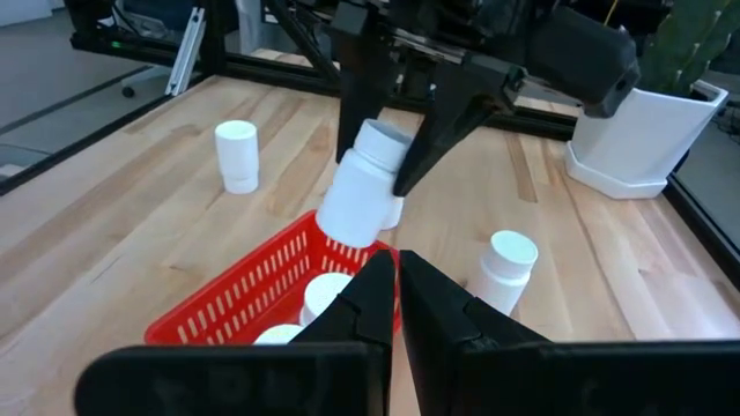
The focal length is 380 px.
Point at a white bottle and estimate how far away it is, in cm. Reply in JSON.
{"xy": [500, 282], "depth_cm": 28.2}
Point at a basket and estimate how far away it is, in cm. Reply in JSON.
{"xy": [250, 299], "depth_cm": 27.1}
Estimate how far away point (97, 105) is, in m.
2.353
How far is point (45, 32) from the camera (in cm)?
325.7
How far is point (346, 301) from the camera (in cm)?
7.3
